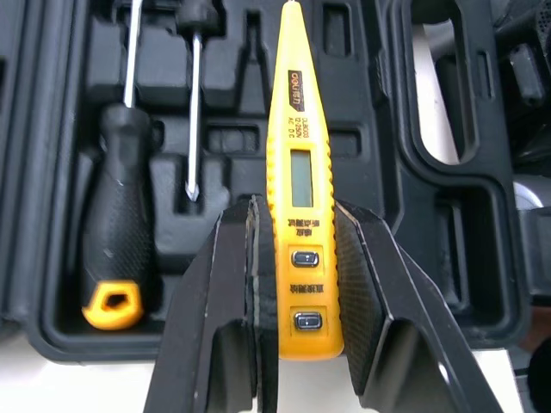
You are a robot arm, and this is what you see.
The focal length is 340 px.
Along the viewing direction, how far away is the yellow voltage tester? Measure in centimetres. Just the number. If it isn't there, say "None".
9.9
Depth reading at the point at 25,130? Measure in centimetres. Just the number.
13.3
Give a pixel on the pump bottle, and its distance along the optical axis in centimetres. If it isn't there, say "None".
None
camera to the point at 265,262 distance pls
Measure in centimetres. Just the number.
6.6
